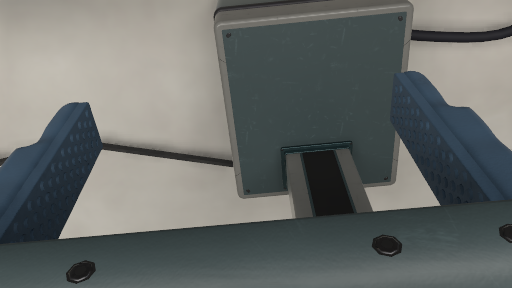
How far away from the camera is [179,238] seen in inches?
3.00

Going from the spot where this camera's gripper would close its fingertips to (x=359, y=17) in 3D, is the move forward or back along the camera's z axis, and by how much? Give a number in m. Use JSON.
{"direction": "forward", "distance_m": 0.762}

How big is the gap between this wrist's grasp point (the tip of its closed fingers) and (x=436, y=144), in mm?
70

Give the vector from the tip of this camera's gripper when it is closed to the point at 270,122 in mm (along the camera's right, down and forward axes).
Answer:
(40, -40, 893)

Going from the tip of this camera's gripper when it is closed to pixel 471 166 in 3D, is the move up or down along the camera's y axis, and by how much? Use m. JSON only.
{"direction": "down", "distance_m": 0.018}

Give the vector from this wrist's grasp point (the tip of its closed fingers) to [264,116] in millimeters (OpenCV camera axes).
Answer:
(25, -54, 883)

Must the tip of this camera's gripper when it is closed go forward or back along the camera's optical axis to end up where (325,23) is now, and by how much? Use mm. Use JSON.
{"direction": "forward", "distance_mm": 766}

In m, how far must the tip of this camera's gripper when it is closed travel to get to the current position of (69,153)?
0.062

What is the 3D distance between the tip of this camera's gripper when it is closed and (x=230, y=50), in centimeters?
81.6

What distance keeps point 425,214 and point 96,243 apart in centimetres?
5.8

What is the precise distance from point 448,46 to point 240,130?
0.653m

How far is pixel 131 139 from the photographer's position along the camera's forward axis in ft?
4.463

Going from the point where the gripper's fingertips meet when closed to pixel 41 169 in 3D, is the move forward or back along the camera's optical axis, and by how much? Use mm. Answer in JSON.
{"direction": "back", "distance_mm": 40}

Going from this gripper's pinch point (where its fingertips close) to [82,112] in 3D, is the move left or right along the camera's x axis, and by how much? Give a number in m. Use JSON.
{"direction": "left", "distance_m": 0.056}

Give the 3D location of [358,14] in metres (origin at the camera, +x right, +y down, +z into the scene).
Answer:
(0.218, -0.275, 0.923)

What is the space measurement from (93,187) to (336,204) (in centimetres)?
89.8

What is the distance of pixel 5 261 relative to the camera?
7.5 centimetres

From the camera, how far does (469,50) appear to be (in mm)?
1239

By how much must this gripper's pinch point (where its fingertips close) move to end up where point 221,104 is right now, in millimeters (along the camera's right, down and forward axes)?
(-99, -106, 1142)

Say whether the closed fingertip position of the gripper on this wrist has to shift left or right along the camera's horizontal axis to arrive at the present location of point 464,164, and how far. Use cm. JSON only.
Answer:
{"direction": "right", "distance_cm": 5.7}
